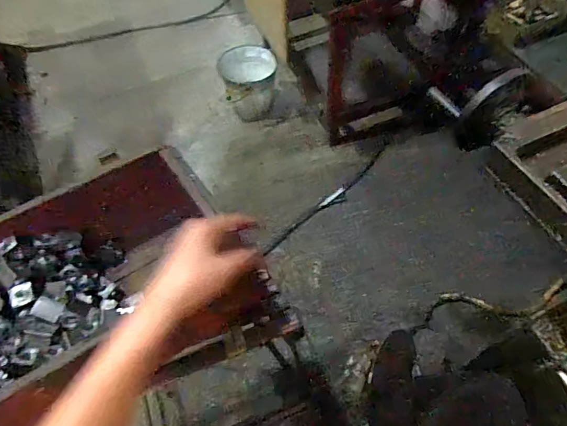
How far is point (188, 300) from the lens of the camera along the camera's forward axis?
1.237 feet

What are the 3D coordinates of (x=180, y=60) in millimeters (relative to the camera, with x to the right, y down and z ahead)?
(-638, -949, 2533)

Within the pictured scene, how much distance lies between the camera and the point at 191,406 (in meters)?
0.578

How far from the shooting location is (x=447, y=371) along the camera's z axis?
3.306 feet

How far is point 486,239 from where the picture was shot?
1.186m

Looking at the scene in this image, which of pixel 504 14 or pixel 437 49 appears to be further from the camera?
pixel 437 49

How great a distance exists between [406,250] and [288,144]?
2.215 ft

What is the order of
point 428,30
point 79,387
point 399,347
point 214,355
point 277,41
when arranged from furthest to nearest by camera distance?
point 277,41 > point 428,30 > point 399,347 > point 214,355 > point 79,387

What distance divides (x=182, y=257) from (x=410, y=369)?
0.852 m

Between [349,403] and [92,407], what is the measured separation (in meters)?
0.812

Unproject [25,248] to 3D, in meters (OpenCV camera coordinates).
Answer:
(-0.354, 0.049, 0.573)

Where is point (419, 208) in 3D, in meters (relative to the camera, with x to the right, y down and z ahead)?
(0.496, -0.018, 1.424)

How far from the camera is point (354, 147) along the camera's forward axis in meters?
1.692

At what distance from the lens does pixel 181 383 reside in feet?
1.877

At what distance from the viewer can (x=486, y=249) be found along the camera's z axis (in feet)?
3.945

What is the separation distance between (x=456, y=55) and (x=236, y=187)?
3.373 ft

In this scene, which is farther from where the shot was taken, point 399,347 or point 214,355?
point 399,347

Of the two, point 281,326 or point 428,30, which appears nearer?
point 281,326

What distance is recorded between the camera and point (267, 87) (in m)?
1.777

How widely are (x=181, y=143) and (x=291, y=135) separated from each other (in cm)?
61.8

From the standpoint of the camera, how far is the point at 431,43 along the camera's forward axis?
151.8cm

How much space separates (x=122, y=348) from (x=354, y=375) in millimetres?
807

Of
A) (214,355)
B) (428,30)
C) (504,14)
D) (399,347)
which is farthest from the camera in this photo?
(428,30)
